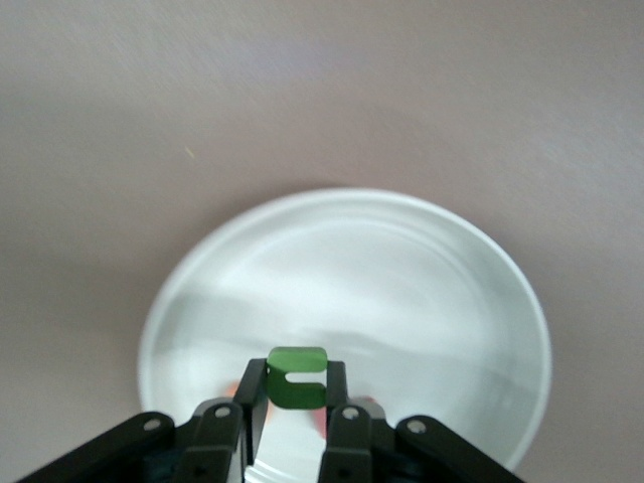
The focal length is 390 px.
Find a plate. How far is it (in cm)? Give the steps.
Location: (380, 279)
Edges: (161, 290), (548, 343)
Apparent size = sqrt((548 - 161)^2 + (343 - 290)^2) = 391 px
Real size: about 18.4 cm
Depth = focal length * real size / apparent size = 390 * 18.4 / 391 = 18.4 cm
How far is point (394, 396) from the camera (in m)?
0.21
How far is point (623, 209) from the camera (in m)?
0.20
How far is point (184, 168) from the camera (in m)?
0.19
